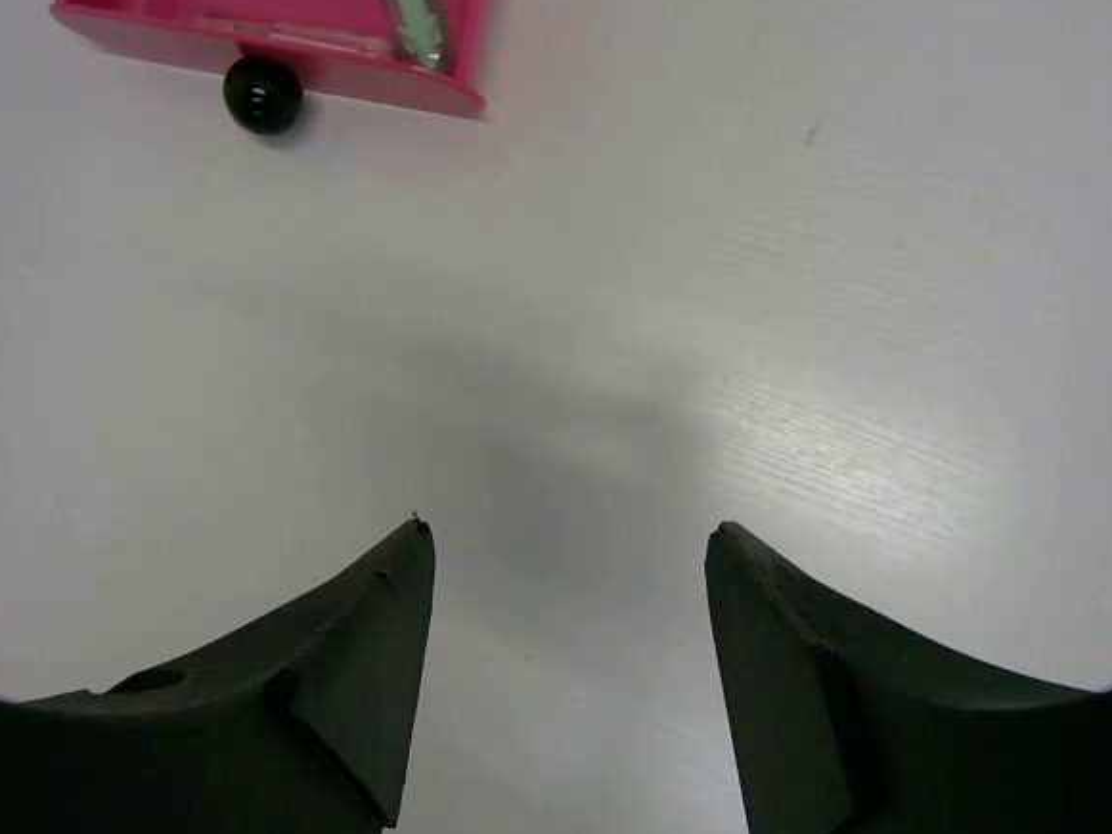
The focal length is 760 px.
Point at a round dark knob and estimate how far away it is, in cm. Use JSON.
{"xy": [261, 90], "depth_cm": 29.0}
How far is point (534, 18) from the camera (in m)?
0.312
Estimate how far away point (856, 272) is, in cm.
30.2
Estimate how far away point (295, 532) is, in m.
0.327
